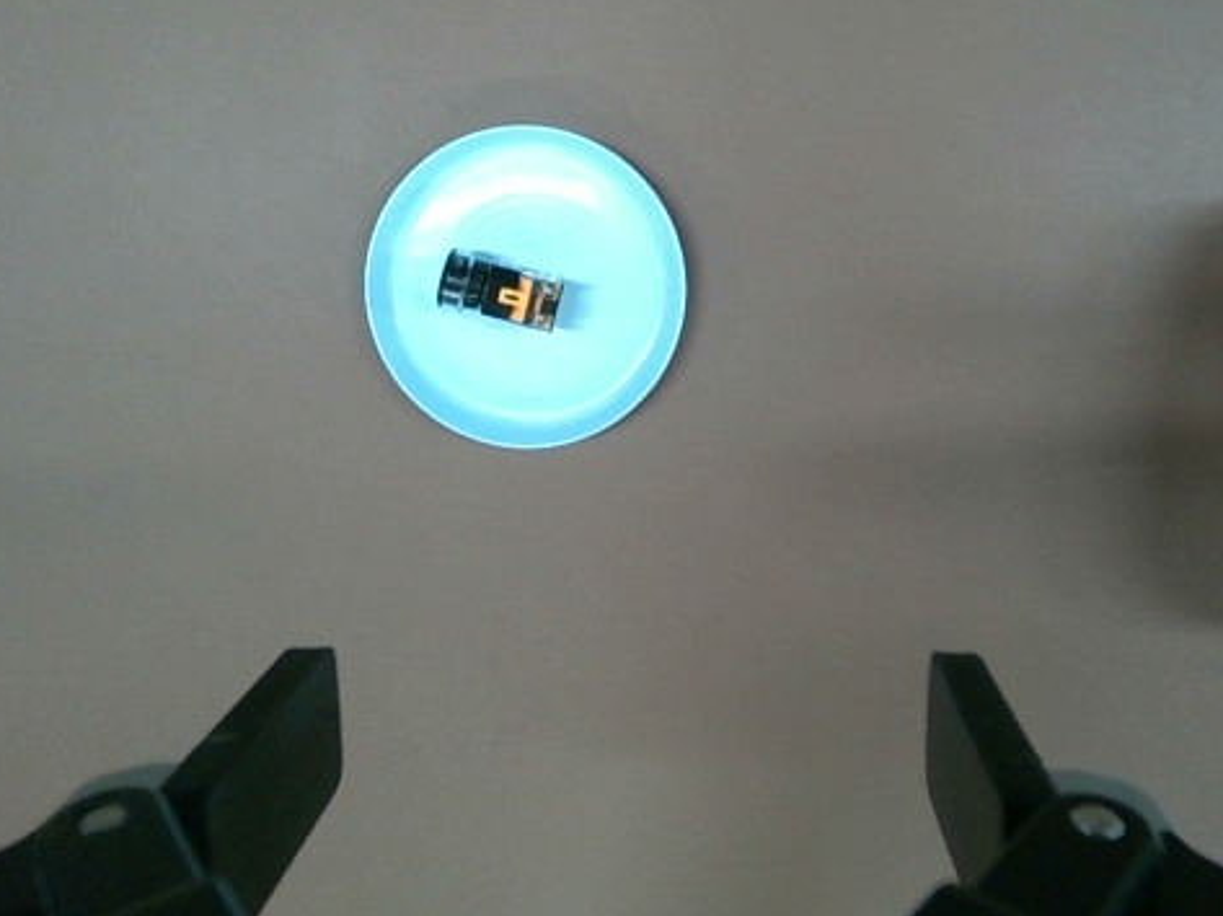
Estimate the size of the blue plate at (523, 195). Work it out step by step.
Actual span ≈ 18.6 cm
Edges: (365, 288), (686, 288)
Span in pixels = 686 − 365 = 321 px
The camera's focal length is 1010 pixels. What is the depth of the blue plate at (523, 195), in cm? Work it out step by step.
Distance = focal length × actual span / span in pixels = 1010 × 18.6 / 321 = 58.5 cm
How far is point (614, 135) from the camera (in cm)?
58.4
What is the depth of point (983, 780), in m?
0.119
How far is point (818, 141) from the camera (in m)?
0.580
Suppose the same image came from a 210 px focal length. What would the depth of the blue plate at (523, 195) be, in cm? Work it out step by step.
Distance = focal length × actual span / span in pixels = 210 × 18.6 / 321 = 12.2 cm
